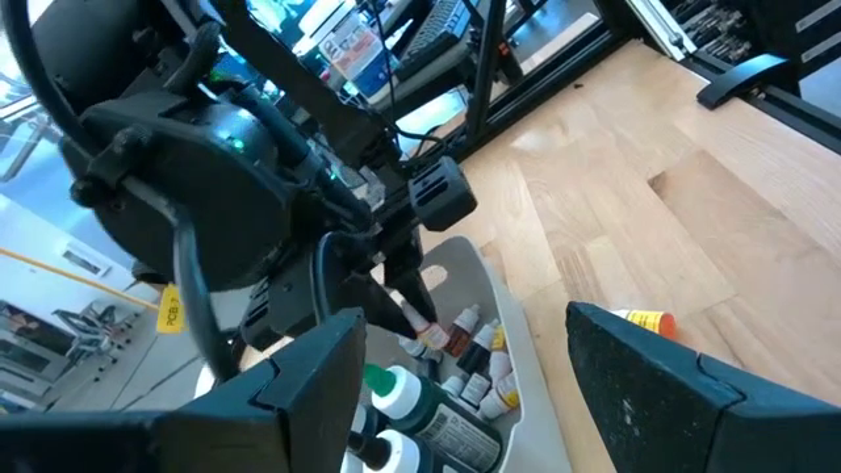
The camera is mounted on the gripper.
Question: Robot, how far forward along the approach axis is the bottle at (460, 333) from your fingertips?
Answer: Approximately 0.209 metres.

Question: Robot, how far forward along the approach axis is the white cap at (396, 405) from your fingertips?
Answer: Approximately 0.094 metres.

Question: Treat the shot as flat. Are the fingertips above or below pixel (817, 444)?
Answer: Above.

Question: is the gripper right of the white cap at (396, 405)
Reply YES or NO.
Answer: YES

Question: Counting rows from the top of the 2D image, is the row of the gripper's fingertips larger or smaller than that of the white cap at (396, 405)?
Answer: Smaller.

